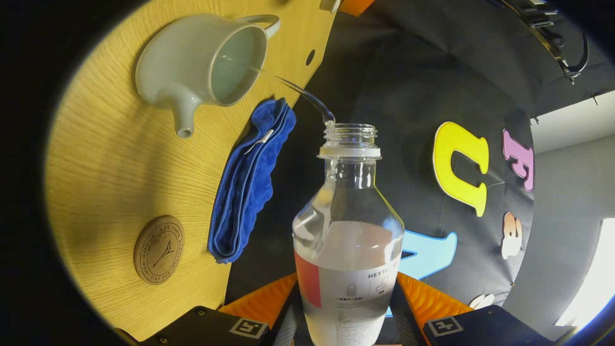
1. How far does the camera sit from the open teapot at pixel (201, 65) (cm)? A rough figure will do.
Around 6 cm.
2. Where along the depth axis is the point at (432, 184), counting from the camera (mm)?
Around 483 mm.
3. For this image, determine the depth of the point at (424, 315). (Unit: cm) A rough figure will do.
Around 6 cm.
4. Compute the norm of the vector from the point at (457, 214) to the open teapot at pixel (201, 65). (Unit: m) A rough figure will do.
Around 0.65 m.
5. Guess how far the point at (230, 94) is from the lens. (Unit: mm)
Around 96 mm.
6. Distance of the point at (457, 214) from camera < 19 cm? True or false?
False.
